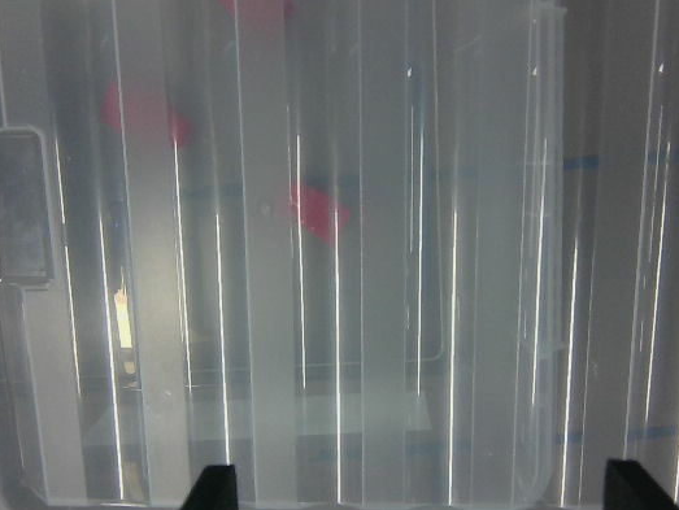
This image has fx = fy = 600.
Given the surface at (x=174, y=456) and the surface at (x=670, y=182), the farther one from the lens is the surface at (x=670, y=182).
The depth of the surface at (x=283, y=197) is 0.322m.
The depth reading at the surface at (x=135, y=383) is 0.346m.
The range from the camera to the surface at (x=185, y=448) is 0.351m.
